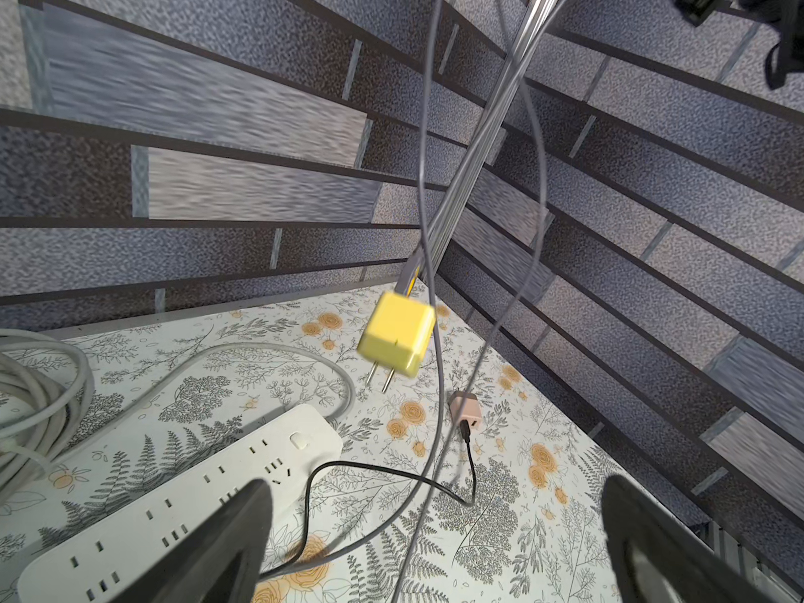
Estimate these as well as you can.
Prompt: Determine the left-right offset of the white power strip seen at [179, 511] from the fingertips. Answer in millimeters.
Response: 205 mm left

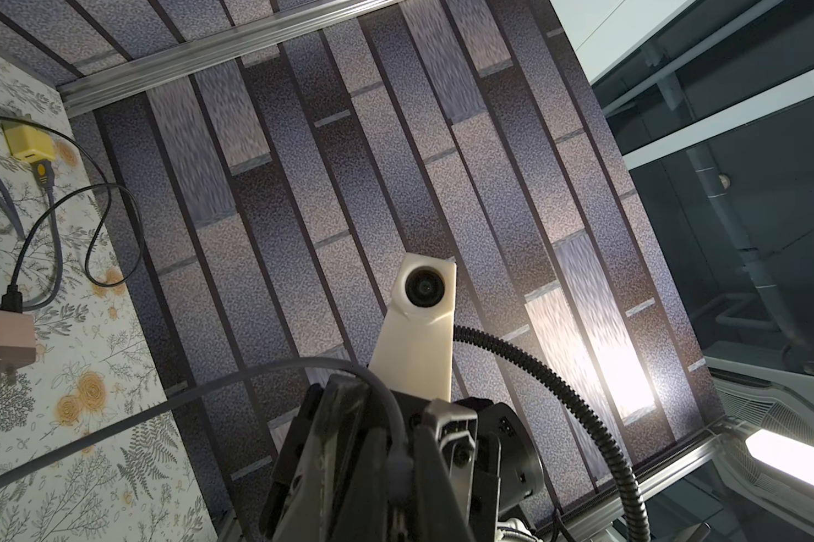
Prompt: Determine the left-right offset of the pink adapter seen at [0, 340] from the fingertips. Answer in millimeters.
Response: 347 mm left

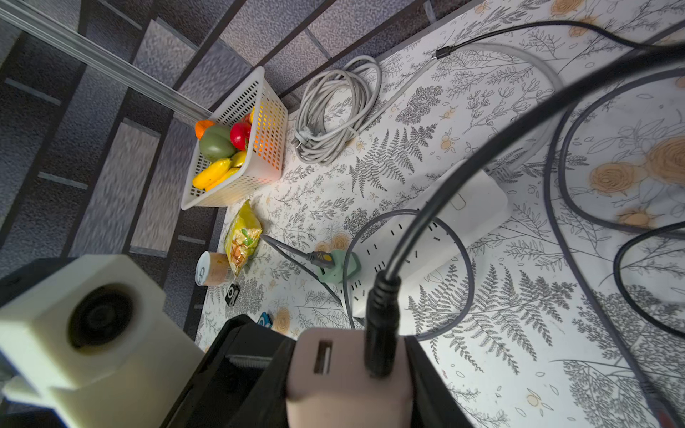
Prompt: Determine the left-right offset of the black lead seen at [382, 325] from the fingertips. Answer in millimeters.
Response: 10 mm right

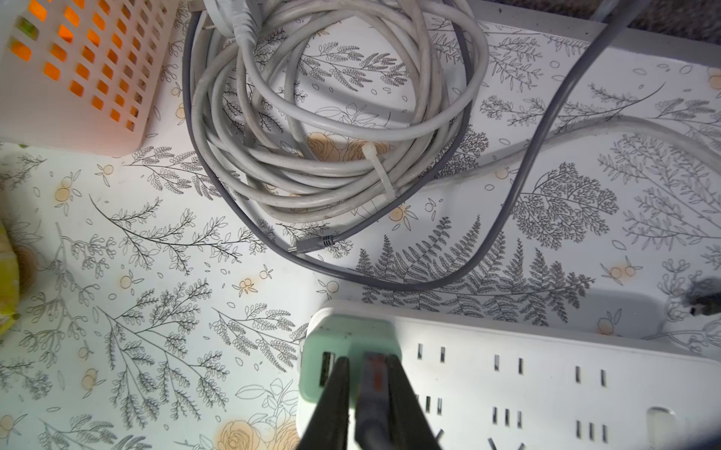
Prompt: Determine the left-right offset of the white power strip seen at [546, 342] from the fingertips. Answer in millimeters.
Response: 102 mm right

